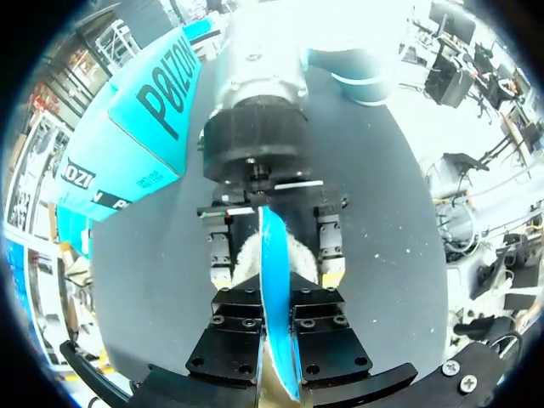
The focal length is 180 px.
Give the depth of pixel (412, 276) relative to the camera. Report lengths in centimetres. 15.9
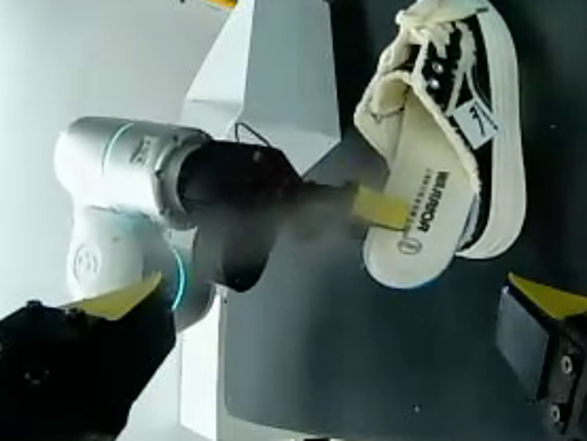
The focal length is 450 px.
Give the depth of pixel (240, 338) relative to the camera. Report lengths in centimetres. 76.3
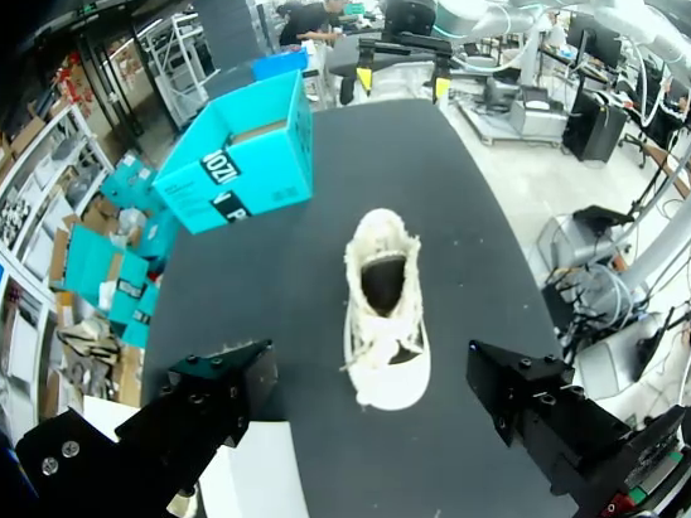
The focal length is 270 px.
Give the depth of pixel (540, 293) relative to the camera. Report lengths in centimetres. 31.6
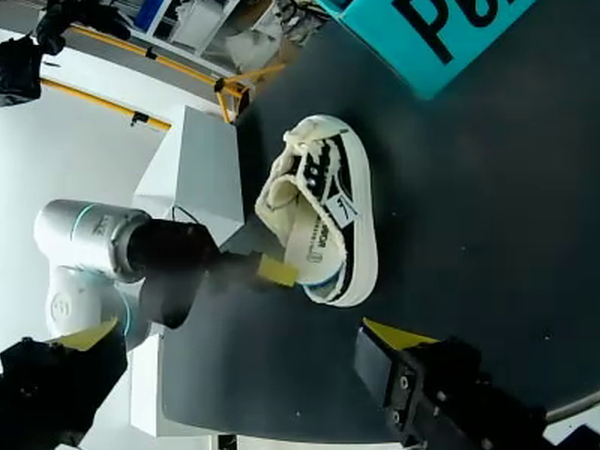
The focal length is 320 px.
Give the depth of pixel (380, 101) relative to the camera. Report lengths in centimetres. 39.5
